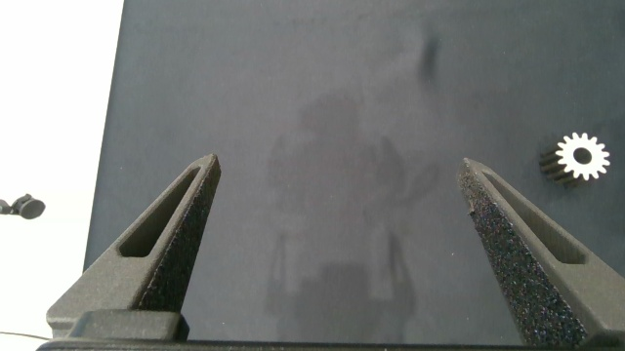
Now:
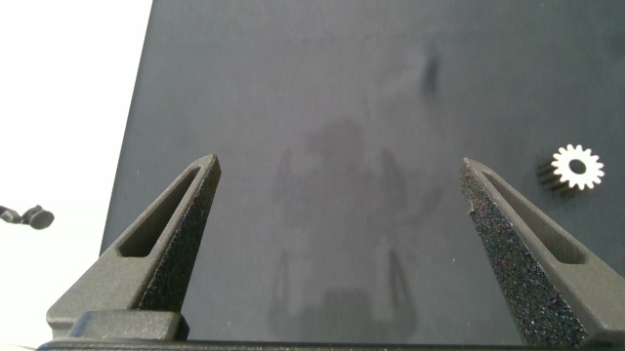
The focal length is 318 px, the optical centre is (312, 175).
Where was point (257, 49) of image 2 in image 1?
[243, 31]
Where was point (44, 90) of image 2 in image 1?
[15, 79]
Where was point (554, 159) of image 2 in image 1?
[558, 148]
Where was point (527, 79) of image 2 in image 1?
[531, 61]
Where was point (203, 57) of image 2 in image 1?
[186, 40]
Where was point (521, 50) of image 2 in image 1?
[526, 29]
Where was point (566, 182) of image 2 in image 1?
[571, 172]
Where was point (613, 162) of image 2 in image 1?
[619, 150]
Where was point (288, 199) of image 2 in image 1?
[280, 193]
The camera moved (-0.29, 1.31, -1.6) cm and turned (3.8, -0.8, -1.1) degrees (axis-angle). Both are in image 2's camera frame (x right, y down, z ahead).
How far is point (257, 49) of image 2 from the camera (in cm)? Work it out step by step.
In image 1: (243, 31)
Lens distortion: small
With the camera's turn undone = (243, 31) rotated by (-3.8, 0.8, 1.1) degrees = (252, 55)
Disparity in y = 55 − 49 = 6 px, too small to triangulate
Depth by eye ≈ 38.9 cm
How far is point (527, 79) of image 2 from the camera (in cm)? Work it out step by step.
In image 1: (531, 61)
Lens distortion: small
With the camera's turn undone = (531, 61) rotated by (-3.8, 0.8, 1.1) degrees = (535, 87)
Disparity in x = 535 − 527 = 8 px, too small to triangulate
Depth by eye ≈ 34.4 cm
